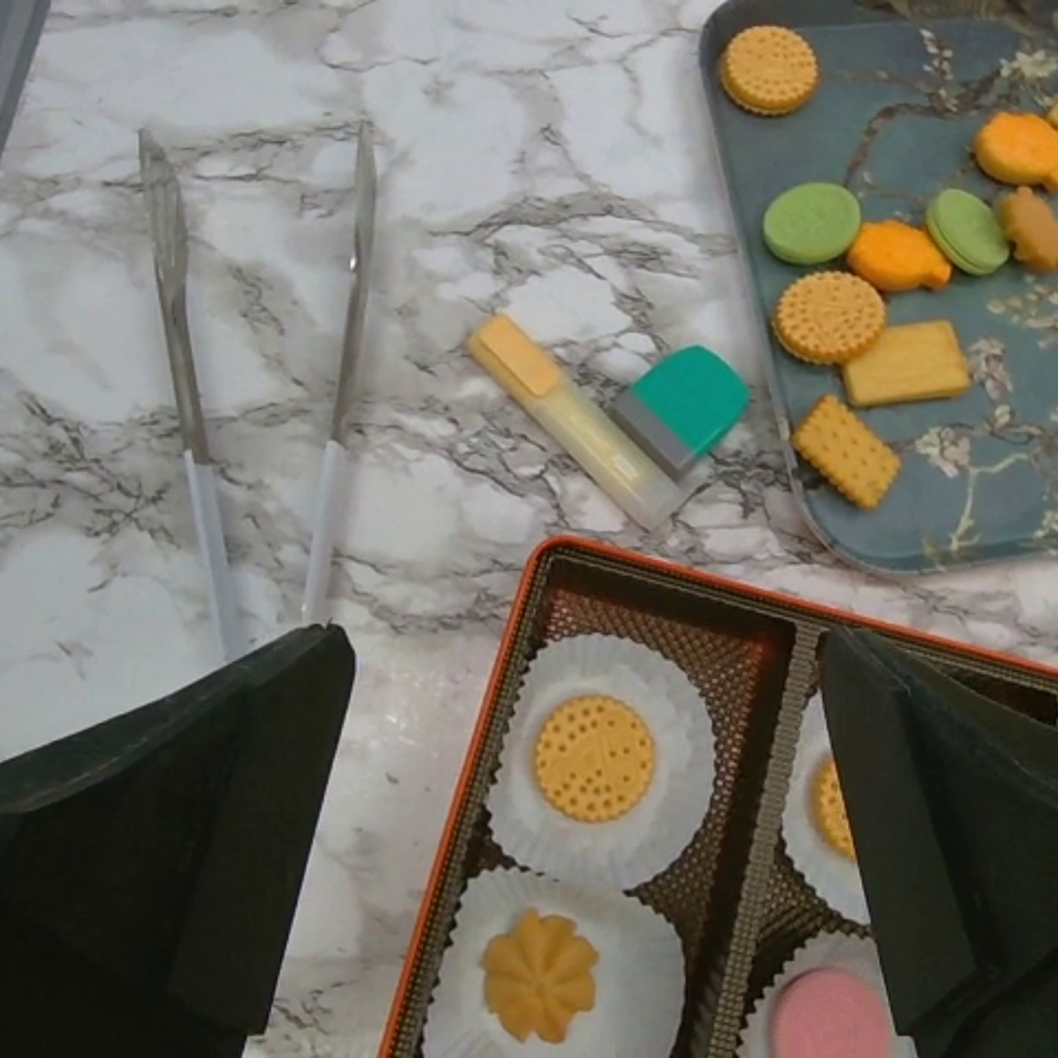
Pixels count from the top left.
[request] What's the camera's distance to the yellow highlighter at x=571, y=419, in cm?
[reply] 37.1 cm
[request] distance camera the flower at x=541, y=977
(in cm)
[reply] 31.3 cm
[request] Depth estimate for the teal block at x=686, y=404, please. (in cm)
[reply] 37.0 cm
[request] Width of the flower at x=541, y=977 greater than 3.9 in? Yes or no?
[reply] No
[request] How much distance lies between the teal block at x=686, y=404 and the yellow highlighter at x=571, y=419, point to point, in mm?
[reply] 49 mm
